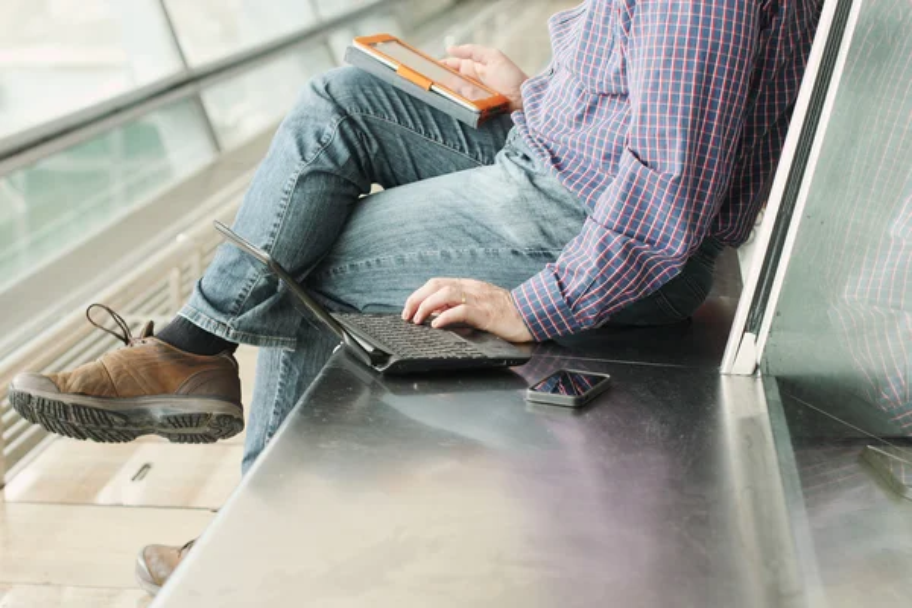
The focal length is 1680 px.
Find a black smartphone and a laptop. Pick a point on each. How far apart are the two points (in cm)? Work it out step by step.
Black smartphone: pixel (569, 388), depth ≈ 176.4 cm
Laptop: pixel (394, 332), depth ≈ 189.4 cm
Difference in the image plane ≈ 19.6 cm
Depth difference = 189.4 - 176.4 = 13.0 cm
Straight-line distance = √(difference in the image plane² + depth difference²) = √(19.6² + 13.0²) = 23.5 cm
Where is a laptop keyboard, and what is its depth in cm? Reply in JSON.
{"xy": [412, 338], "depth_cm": 186.8}
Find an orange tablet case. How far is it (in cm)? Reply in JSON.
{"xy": [424, 82], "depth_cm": 219.1}
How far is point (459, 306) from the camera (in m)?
1.922
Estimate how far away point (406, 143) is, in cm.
221.9
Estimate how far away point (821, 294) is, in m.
1.728
